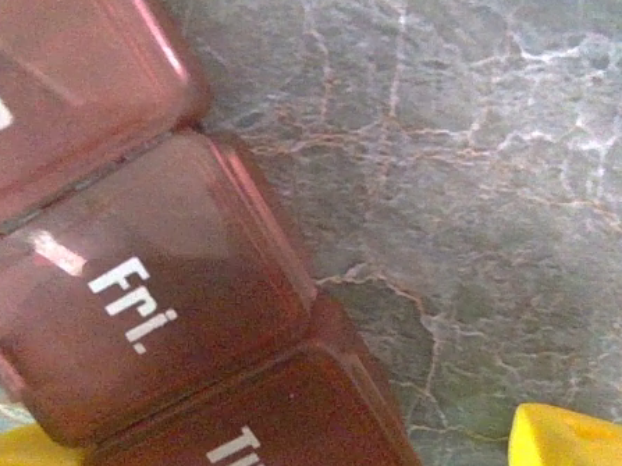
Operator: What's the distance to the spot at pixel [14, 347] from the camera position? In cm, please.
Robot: Approximately 6.6 cm.
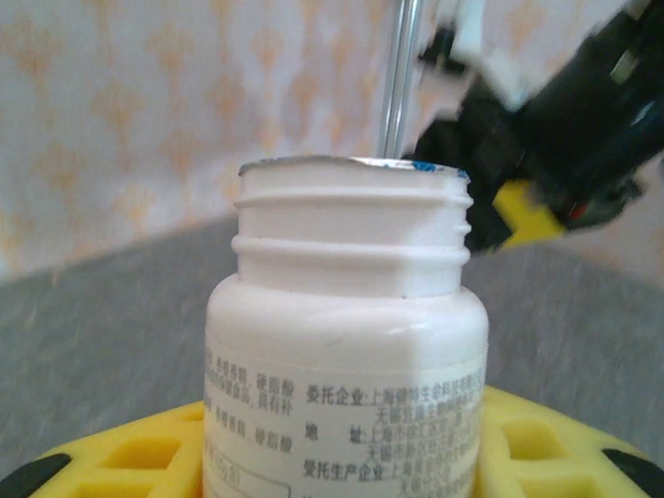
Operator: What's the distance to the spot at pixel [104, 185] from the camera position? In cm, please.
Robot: Approximately 51.1 cm.
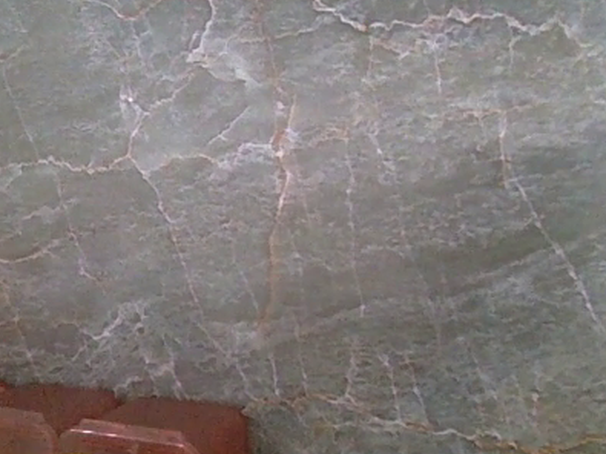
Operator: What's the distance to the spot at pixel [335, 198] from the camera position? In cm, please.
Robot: Approximately 10.8 cm.
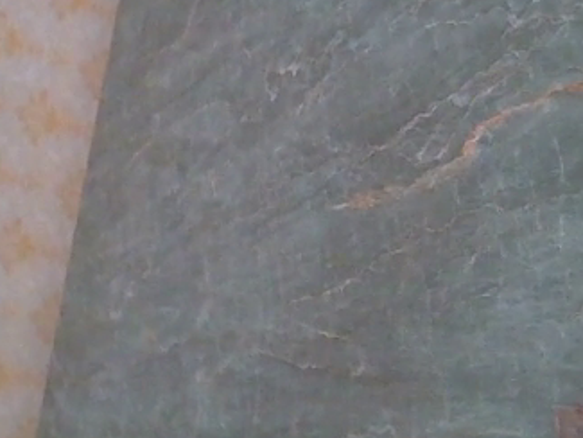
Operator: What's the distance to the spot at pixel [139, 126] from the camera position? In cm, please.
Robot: Approximately 64.8 cm.
